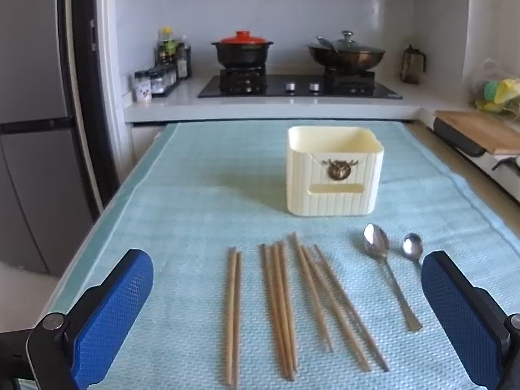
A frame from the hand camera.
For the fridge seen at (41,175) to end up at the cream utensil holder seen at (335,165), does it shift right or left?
Right
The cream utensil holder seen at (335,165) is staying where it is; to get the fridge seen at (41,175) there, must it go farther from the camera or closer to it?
Closer
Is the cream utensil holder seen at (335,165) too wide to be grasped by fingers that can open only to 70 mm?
Yes
